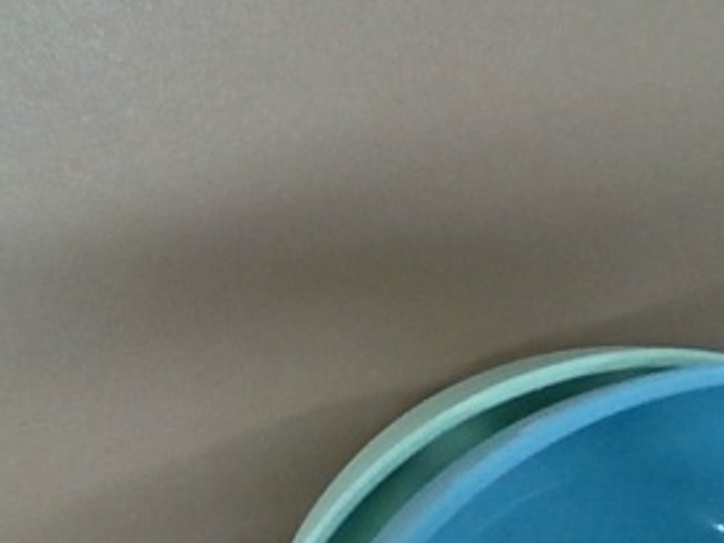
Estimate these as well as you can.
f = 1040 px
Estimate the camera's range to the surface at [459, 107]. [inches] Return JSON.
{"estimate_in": 8.4}

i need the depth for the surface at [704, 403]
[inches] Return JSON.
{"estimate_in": 6.0}

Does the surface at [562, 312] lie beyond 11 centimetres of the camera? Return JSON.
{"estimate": true}

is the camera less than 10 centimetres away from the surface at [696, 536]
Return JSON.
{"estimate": false}

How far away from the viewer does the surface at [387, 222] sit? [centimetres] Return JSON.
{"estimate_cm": 21.4}

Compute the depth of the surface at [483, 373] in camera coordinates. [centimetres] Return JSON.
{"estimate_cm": 22.2}

